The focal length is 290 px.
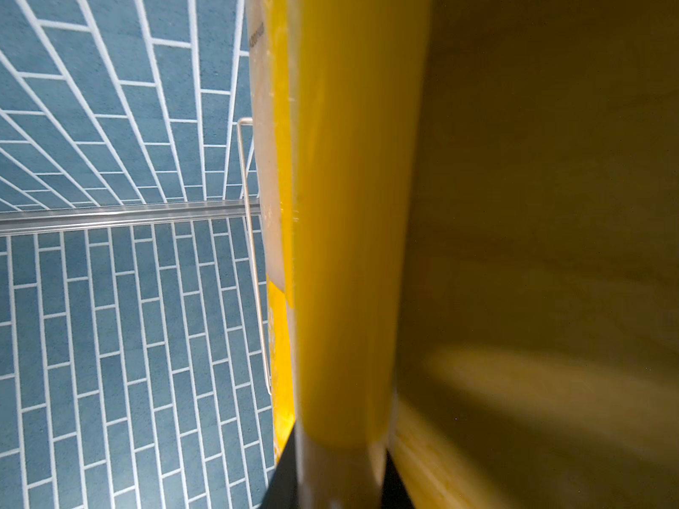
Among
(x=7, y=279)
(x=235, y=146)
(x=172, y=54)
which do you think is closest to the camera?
(x=172, y=54)

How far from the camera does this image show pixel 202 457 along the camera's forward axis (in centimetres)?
58.4

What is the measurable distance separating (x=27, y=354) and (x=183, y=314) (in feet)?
0.876

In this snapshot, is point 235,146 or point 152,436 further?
point 152,436

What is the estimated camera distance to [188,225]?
0.647m

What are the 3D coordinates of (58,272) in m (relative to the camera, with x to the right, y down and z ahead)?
(-0.556, 0.032, 0.537)

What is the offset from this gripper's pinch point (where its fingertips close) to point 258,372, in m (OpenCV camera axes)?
(-0.188, 0.205, 0.563)

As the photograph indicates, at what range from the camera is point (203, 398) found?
0.602m

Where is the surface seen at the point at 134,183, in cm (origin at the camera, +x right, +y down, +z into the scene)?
(-37.5, -12.0, 50.5)

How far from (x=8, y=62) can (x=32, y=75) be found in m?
0.018

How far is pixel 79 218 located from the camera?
1.775 feet

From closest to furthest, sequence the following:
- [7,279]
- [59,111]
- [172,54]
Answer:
[172,54] < [59,111] < [7,279]

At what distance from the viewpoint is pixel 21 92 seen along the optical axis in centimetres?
28.1

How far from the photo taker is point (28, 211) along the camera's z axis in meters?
0.512

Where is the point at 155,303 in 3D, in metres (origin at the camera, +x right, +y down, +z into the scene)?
(-0.398, 0.100, 0.595)

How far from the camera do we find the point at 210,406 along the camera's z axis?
23.82 inches

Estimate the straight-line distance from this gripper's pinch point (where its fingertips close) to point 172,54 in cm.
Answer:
34.6

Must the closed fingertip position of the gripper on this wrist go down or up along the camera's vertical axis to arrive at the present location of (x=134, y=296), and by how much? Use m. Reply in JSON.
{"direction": "down", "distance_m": 0.031}

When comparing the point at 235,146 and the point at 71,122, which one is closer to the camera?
the point at 71,122

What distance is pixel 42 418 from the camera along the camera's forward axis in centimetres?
49.2

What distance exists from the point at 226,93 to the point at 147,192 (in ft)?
1.053

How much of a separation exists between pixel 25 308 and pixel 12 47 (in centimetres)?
48.6

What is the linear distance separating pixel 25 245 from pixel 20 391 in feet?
0.831

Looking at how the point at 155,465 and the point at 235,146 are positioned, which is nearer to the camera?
the point at 235,146

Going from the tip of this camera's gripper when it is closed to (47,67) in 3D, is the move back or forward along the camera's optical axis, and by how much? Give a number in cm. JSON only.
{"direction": "forward", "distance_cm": 16.8}

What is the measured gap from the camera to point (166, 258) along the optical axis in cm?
61.7

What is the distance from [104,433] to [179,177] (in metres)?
0.483
